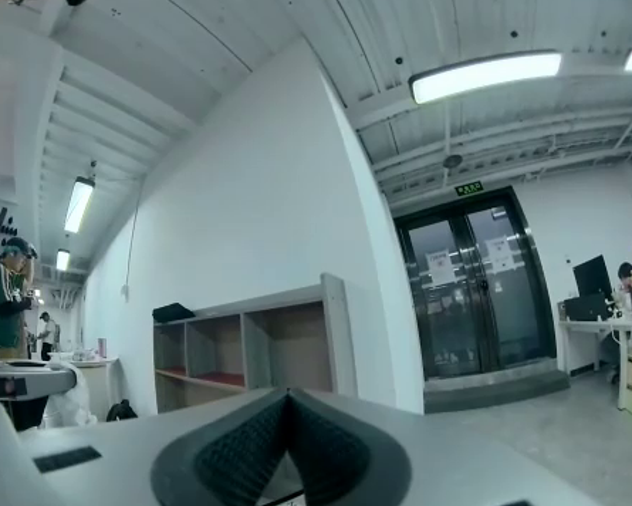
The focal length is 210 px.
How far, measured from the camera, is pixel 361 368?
0.49m

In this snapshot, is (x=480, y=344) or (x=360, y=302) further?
(x=480, y=344)

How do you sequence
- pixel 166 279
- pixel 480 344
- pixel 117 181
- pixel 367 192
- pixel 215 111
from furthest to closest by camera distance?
1. pixel 480 344
2. pixel 117 181
3. pixel 215 111
4. pixel 166 279
5. pixel 367 192

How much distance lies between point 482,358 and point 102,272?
5.06m

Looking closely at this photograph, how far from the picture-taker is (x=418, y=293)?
2.78 m

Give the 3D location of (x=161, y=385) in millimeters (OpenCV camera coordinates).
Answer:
(-688, 588, 689)

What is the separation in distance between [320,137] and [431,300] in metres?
2.68

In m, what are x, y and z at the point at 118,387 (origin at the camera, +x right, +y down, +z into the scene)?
(-1.670, 1.116, 1.132)

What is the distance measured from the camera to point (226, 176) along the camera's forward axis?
0.96m

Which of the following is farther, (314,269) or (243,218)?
(243,218)

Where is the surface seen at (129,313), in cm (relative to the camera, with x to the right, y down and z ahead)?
(-142.6, 43.5, 122.8)

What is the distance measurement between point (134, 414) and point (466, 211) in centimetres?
404.9

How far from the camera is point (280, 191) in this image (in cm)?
76.7

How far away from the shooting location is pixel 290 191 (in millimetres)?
744

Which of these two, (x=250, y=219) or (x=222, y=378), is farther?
(x=250, y=219)

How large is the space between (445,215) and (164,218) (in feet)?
10.81

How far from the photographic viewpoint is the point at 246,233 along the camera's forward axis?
0.79m

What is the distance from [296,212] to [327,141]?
11.20 inches

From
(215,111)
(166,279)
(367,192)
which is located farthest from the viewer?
(215,111)

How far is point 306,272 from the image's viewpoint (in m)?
0.64

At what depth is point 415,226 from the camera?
3.02 m

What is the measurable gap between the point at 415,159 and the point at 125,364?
10.552ft

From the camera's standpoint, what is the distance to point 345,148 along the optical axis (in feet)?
2.26
